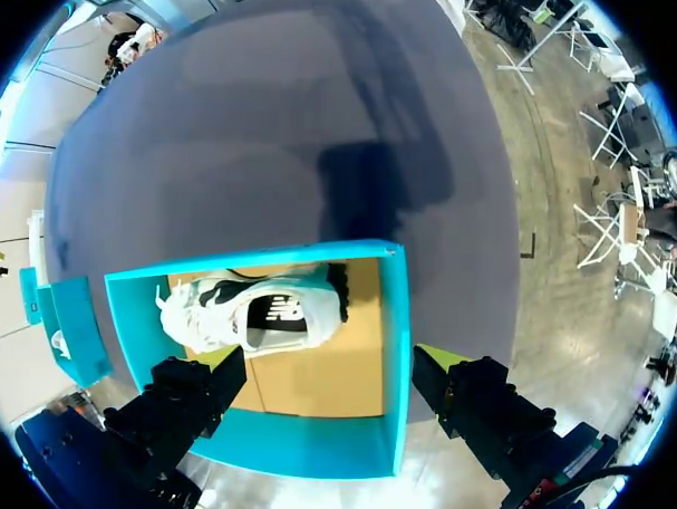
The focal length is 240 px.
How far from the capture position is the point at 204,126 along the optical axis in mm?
315

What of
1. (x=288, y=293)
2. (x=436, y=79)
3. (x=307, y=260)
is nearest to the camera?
(x=307, y=260)

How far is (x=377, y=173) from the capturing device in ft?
1.002

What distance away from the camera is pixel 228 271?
31.4 centimetres

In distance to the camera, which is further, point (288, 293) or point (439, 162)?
point (439, 162)

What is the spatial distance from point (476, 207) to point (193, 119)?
49.4cm

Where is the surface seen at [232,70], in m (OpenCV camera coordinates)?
(-0.190, -0.340, 0.302)

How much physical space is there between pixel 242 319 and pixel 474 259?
315 mm

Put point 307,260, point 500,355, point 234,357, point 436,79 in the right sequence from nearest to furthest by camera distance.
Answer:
1. point 234,357
2. point 307,260
3. point 436,79
4. point 500,355

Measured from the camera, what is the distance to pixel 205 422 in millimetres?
58

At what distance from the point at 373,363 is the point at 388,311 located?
123 mm

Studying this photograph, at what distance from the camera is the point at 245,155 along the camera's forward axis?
31.5cm

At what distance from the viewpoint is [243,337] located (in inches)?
8.49

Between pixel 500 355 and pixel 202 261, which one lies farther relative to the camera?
pixel 500 355

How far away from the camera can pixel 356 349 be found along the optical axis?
32.3 cm

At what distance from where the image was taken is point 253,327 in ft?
0.918

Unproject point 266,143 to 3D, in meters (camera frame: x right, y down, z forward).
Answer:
(-0.106, -0.165, 0.311)

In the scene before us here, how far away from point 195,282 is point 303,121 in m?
0.278

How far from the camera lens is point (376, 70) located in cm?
29.0

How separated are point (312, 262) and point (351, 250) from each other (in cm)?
14.7

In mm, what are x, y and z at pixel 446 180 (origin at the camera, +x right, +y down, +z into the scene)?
(154, -106, 299)

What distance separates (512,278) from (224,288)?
423mm

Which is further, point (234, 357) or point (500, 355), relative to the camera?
point (500, 355)
